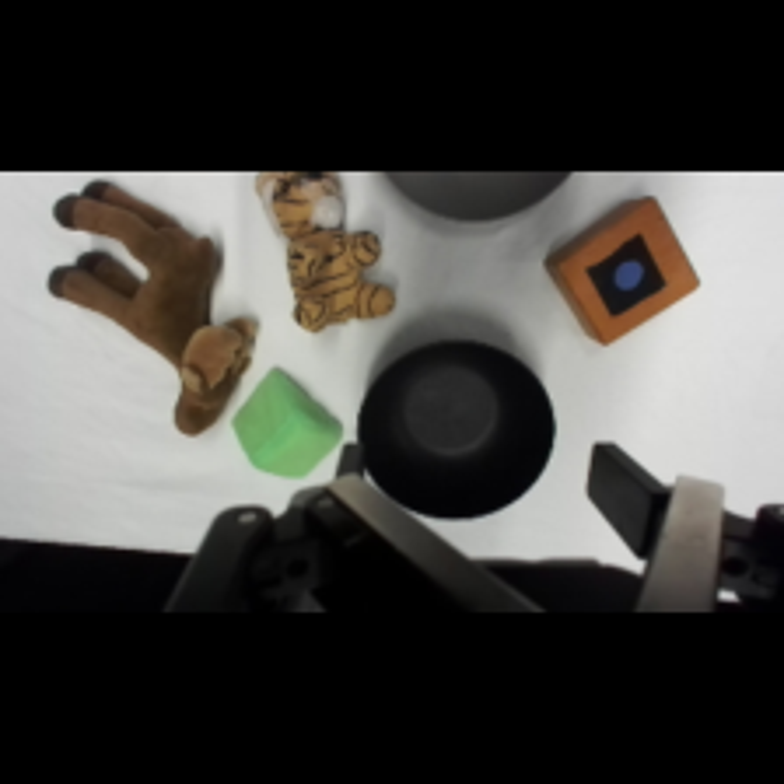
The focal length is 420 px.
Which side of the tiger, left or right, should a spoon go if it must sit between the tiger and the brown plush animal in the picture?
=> Left
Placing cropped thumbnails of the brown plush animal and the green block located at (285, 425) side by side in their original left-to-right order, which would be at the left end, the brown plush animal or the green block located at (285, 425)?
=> The brown plush animal
